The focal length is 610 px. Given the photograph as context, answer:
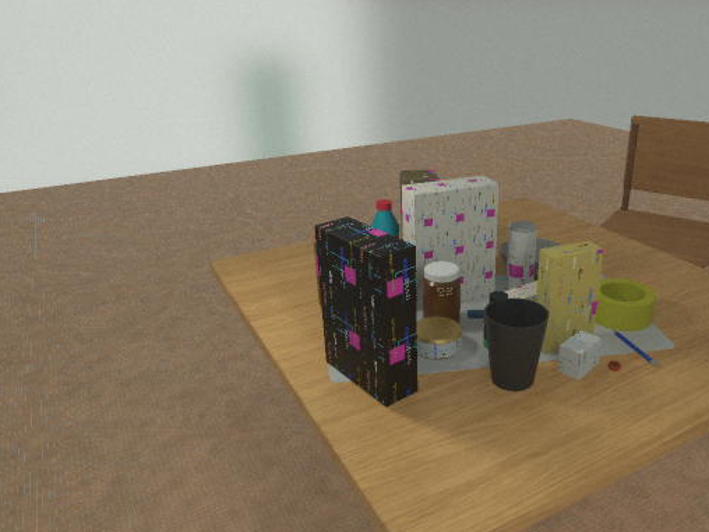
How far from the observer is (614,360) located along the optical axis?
889 mm

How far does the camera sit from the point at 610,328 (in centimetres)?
98.8

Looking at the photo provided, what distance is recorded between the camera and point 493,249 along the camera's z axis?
42.90 inches

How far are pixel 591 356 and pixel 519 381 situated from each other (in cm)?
12.4

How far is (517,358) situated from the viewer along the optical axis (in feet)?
2.696

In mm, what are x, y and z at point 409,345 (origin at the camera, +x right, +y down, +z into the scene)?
(78, 110, 829)

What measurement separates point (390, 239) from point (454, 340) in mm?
227

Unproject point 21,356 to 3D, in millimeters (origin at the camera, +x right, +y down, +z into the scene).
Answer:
(-1296, 360, 2569)

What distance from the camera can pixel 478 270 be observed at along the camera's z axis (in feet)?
3.600

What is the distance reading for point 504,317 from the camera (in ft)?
2.900

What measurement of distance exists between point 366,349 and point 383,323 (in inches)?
2.85

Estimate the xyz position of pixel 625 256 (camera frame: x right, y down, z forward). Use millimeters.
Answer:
(596, -20, 1265)

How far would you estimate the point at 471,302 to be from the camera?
3.646 feet

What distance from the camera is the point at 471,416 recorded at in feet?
2.655

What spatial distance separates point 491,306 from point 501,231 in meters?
0.614

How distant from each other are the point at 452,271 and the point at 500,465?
35.3 cm

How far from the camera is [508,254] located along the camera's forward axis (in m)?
1.109
